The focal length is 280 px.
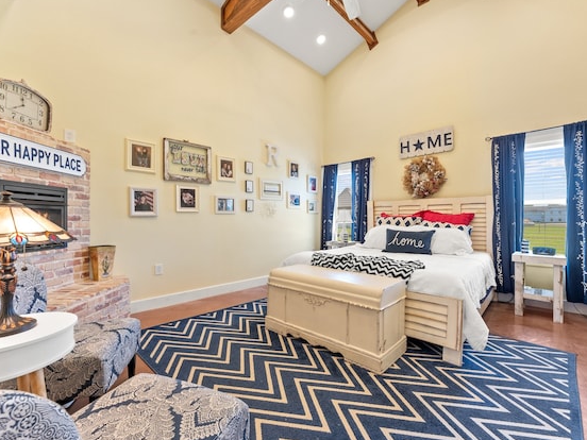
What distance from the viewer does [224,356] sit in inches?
87.1

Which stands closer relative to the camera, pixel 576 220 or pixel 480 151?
pixel 576 220

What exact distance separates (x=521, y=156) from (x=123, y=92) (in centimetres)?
457

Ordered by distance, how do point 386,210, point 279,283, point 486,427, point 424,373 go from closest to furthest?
1. point 486,427
2. point 424,373
3. point 279,283
4. point 386,210

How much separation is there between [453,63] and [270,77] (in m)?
2.68

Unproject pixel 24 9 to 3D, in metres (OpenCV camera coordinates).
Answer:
(-2.29, -1.81, 2.60)

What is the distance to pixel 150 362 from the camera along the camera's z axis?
2.13 meters

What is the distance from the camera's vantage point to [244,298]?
12.3 feet

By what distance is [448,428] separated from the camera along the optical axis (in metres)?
1.39

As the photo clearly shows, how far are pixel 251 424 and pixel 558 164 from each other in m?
4.00

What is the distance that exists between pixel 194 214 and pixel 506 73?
4.29 metres

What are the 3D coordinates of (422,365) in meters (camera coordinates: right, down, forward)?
(0.95, 1.06, 2.00)

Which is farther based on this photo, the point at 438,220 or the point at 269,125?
the point at 269,125

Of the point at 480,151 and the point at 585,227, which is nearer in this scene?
the point at 585,227

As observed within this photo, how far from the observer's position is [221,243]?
3.98 meters

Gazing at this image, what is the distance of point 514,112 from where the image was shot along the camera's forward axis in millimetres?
3290

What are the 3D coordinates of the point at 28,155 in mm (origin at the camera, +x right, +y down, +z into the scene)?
(-1925, -470, 2204)

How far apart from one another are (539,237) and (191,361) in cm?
391

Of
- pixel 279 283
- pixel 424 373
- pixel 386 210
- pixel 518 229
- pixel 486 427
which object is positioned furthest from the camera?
pixel 386 210

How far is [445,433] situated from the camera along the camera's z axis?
136 cm

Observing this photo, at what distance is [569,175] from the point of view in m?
2.90

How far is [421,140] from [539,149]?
4.58ft

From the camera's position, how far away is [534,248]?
3.01 metres
